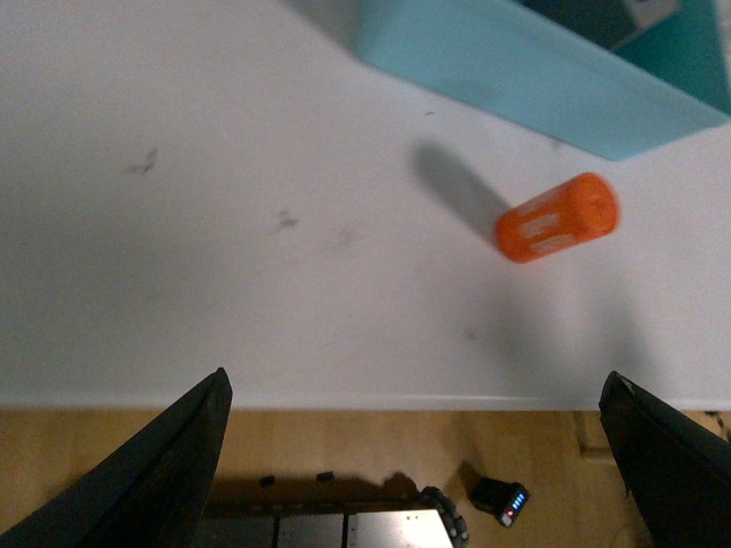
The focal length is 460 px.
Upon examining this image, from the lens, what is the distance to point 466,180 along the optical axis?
0.377 m

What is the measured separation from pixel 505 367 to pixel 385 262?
0.405 feet

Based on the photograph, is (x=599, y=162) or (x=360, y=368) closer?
(x=360, y=368)

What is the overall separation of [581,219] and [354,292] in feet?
0.509

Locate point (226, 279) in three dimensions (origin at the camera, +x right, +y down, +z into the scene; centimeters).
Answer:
(-8.2, -0.1, 27.2)

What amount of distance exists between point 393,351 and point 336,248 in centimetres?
7.9

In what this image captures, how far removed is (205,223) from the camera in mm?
276

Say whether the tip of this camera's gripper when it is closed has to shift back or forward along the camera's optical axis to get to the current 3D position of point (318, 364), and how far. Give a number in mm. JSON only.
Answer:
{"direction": "forward", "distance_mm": 180}

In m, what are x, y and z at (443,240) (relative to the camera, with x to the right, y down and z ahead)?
(0.061, -0.031, 0.353)

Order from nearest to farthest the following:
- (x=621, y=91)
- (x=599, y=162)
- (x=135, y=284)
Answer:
(x=135, y=284), (x=621, y=91), (x=599, y=162)

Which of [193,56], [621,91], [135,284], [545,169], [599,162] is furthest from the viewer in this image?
[599,162]

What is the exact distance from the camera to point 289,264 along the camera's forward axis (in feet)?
0.957

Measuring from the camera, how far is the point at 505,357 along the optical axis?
34.9 centimetres

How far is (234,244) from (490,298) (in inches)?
7.77

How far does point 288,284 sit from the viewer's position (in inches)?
11.30

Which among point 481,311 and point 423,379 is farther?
point 481,311

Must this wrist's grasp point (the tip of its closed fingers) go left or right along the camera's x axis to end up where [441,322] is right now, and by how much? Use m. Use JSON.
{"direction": "right", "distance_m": 0.046}

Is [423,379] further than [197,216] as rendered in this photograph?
Yes

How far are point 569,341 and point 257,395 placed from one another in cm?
26.4

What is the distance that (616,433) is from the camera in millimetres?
94

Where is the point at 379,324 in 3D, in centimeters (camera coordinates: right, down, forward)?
(1.0, 3.0, 30.8)

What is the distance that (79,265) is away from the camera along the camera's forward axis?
0.241 meters

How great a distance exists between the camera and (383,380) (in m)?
0.298

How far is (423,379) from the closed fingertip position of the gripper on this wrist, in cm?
21.7

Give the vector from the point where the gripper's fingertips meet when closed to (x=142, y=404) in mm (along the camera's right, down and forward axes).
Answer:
(-124, 43, 133)

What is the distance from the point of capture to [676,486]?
7.8 centimetres

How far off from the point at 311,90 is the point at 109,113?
13.5cm
